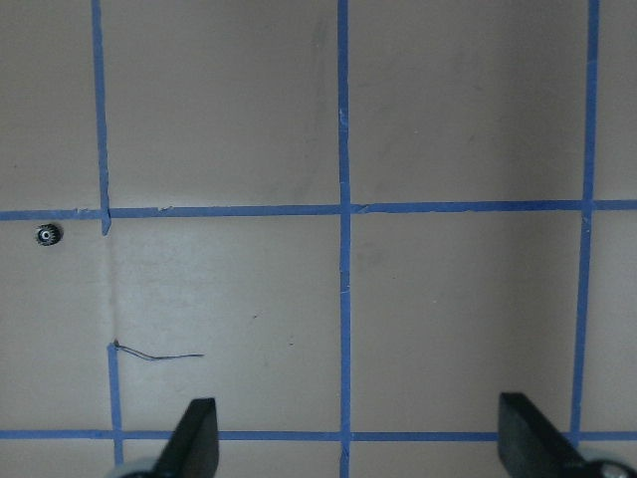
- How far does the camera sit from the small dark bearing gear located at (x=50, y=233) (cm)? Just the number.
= 47.4
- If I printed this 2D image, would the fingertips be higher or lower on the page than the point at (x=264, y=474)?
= higher
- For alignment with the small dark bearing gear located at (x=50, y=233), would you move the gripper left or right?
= left
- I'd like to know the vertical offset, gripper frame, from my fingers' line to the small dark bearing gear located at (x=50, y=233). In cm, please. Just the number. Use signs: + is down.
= -2.8
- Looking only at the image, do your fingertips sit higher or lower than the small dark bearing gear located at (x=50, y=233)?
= lower
